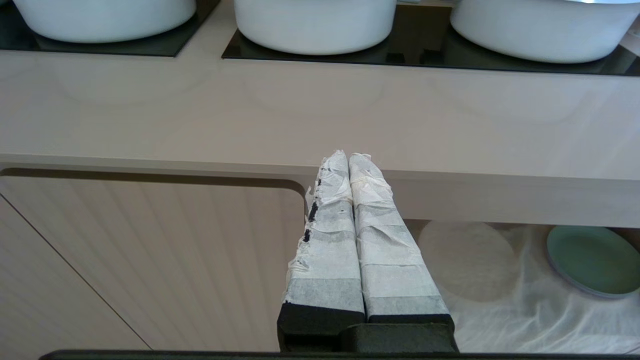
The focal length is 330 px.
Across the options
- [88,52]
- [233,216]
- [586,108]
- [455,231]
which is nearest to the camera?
[233,216]

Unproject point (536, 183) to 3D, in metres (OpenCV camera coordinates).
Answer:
(0.261, -0.003, 0.392)

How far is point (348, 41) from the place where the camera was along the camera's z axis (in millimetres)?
561

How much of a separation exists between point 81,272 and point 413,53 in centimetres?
69.5

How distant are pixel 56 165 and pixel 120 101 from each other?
125mm

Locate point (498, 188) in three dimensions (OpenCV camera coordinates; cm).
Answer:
(21.8, 0.4, 39.9)

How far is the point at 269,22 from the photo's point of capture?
21.56 inches

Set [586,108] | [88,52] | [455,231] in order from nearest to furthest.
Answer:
[586,108]
[88,52]
[455,231]

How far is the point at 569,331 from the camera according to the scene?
2.362 feet

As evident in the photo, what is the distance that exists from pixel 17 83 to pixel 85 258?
0.931 feet

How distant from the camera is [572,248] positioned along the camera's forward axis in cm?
78.8

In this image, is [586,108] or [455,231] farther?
[455,231]

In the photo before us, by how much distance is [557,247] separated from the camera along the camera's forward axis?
786mm

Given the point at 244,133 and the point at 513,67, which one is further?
the point at 513,67

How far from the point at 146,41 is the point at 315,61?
31.6 centimetres

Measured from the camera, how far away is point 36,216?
17.65 inches

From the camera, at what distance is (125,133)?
0.416m

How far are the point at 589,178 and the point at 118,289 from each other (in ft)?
2.413

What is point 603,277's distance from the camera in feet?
2.414

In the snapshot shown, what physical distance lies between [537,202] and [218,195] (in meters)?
0.407

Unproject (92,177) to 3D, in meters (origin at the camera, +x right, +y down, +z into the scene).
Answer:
(-0.279, -0.009, 0.397)

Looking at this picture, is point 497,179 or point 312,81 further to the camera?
point 312,81

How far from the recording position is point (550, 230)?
801 millimetres
